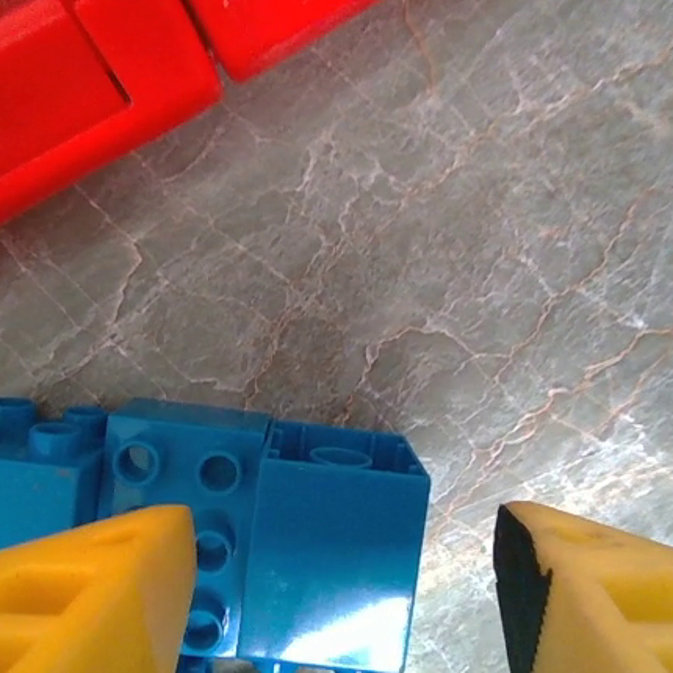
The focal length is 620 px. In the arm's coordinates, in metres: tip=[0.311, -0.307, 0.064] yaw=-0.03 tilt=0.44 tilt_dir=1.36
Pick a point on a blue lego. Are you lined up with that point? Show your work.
Blue lego: pixel (310, 511)
Where the gripper would land: (329, 496)
Offset right in the picture ≈ -0.004 m
Offset up in the picture ≈ -0.002 m
Picture right, in the arm's axes = (cos(yaw), sin(yaw)) = (cos(-0.03), sin(-0.03)) = (1.000, -0.030)
Picture up, in the arm's axes = (-sin(yaw), cos(yaw)) = (0.030, 1.000)
Move = offset right · picture right + offset up · picture up = -0.004 · (1.000, -0.030) + (-0.002) · (0.030, 1.000) = (-0.004, -0.002) m
Target = tip + move = (0.311, -0.307) + (-0.004, -0.002) = (0.307, -0.309) m
Distance to move = √((-0.004)² + (-0.002)²) = 0.004 m
Lined up (within 0.02 m)? 0.004 < 0.02, so yes
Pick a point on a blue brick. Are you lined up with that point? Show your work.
Blue brick: pixel (3, 479)
Where the gripper would land: (329, 496)
Offset right in the picture ≈ -0.059 m
Offset up in the picture ≈ 0.005 m
Picture right, in the arm's axes = (cos(yaw), sin(yaw)) = (cos(-0.03), sin(-0.03)) = (1.000, -0.030)
Picture up, in the arm's axes = (-sin(yaw), cos(yaw)) = (0.030, 1.000)
Move = offset right · picture right + offset up · picture up = -0.059 · (1.000, -0.030) + 0.005 · (0.030, 1.000) = (-0.059, 0.007) m
Target = tip + move = (0.311, -0.307) + (-0.059, 0.007) = (0.252, -0.300) m
Distance to move = √((-0.059)² + 0.007²) = 0.059 m
Lined up (within 0.02 m)? 0.059 ≥ 0.02, so no
